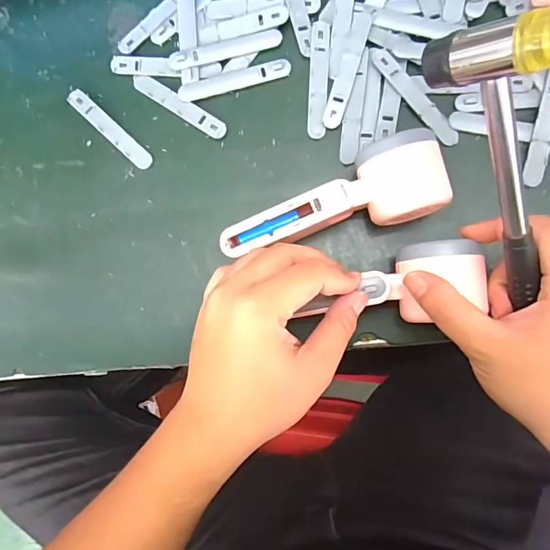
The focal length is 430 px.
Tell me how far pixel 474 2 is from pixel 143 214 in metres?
0.31

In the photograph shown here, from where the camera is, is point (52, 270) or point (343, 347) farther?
point (52, 270)

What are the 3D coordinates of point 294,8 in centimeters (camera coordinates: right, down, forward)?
(1.6, -21.7, 34.9)

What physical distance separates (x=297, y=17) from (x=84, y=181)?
22.6cm

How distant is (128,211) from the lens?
0.36 metres

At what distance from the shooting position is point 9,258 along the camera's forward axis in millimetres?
371

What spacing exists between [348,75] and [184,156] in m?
0.15

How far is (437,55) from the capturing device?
0.20 metres

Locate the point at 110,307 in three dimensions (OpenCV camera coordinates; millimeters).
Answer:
(-139, 28, 362)

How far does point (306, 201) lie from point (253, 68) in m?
0.14

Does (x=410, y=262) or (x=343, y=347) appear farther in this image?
(x=410, y=262)

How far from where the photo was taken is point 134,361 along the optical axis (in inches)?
13.91

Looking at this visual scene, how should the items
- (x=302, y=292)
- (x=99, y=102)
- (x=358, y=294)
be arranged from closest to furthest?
(x=302, y=292) < (x=358, y=294) < (x=99, y=102)

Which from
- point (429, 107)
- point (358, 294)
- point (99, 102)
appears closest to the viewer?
point (358, 294)

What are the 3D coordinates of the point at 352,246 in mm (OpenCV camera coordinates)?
(61, -23, 340)

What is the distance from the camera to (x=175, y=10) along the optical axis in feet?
1.20

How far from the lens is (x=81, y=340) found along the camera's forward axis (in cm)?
36.4

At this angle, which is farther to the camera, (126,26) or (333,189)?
(126,26)

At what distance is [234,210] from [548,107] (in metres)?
0.26

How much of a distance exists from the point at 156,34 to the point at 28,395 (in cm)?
41.7

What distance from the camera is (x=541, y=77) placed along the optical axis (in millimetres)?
326

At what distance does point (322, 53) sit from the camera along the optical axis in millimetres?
348

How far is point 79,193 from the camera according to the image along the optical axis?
370 millimetres
